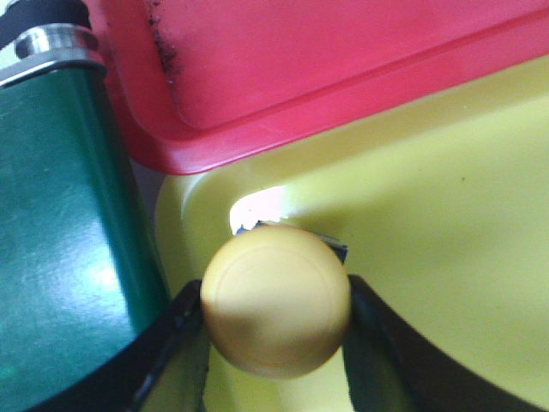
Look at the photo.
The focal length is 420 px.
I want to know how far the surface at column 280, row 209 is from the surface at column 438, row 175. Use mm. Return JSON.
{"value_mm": 74}
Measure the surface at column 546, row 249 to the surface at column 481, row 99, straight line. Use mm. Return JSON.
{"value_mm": 72}
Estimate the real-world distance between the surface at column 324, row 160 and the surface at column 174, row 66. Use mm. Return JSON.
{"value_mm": 89}
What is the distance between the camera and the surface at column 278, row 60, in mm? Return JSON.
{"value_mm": 206}
